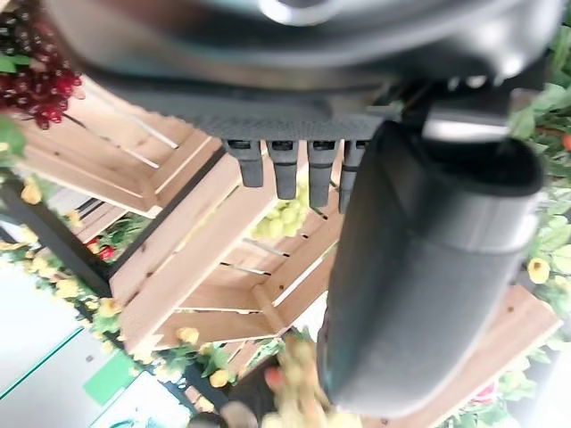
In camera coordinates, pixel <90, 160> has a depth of fifty-five centimetres.
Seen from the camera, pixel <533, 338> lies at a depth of thirty-five centimetres.
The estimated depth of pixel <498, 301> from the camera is six centimetres.
